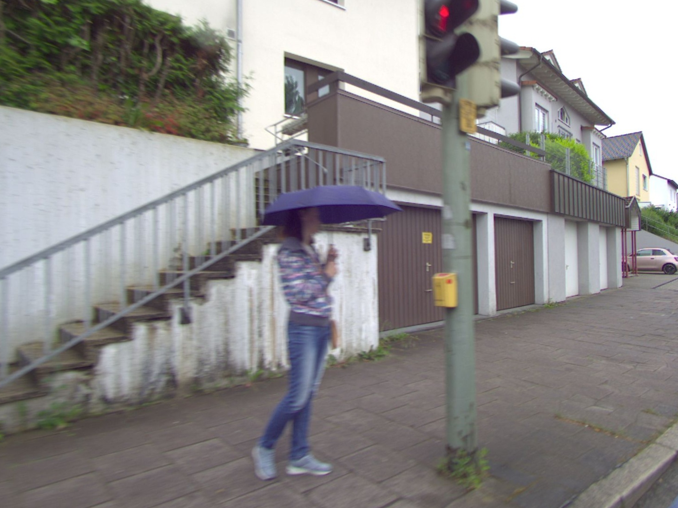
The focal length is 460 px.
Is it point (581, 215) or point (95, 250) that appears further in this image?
point (581, 215)

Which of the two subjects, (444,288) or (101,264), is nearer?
(101,264)

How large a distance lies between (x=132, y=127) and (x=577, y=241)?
46.4 ft

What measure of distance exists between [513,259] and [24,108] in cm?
1006

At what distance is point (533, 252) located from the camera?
1211 cm

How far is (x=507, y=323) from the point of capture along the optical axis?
851cm

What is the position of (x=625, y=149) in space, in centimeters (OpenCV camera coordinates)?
(2428, -854, 3888)

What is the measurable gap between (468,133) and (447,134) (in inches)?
5.0

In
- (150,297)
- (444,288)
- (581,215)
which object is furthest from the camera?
(581,215)

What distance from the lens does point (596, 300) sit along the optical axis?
1280 centimetres

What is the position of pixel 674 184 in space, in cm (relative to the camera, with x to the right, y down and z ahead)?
(4132, -827, 5667)

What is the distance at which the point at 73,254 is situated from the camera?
15.9 feet

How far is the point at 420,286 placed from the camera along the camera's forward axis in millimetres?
8514

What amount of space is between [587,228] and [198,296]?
47.0 feet

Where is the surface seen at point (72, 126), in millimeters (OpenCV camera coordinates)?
(-2800, -1294, 4845)

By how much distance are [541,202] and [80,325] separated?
10.5 m

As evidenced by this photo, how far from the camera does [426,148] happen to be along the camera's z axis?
815 cm

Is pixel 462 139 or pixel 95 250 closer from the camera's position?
pixel 462 139

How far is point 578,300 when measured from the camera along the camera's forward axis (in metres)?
12.8

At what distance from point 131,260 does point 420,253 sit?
5.11 meters

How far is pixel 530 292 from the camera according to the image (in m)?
11.8

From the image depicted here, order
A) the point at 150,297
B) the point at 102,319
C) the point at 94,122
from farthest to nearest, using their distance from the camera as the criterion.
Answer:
the point at 94,122, the point at 102,319, the point at 150,297

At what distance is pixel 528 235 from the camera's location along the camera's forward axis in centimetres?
1178
